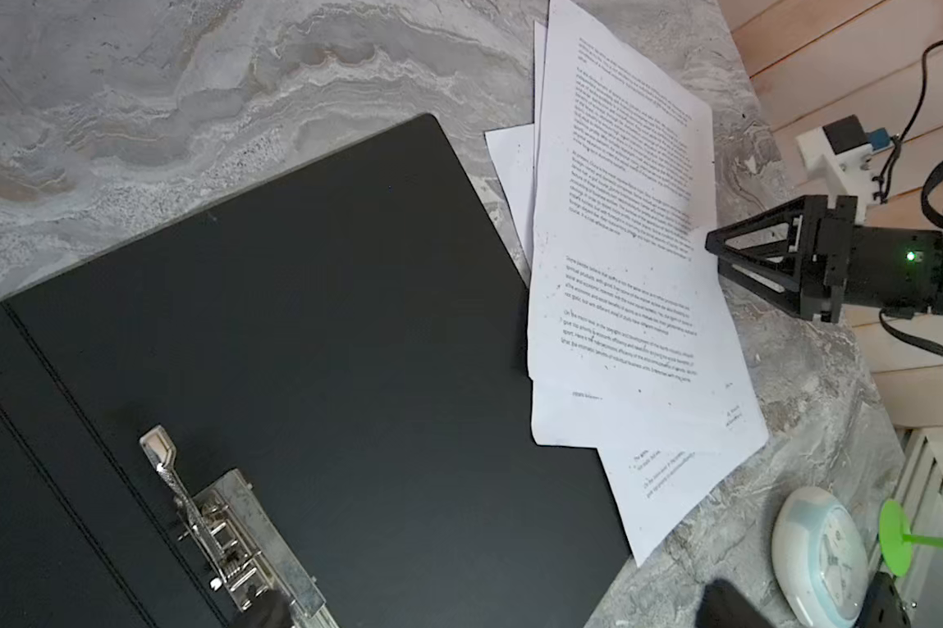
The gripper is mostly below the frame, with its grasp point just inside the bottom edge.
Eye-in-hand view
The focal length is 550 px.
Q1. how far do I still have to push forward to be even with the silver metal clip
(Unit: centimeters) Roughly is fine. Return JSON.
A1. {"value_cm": 11}

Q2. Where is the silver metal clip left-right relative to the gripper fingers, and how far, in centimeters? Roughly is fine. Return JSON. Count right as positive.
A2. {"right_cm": -11}

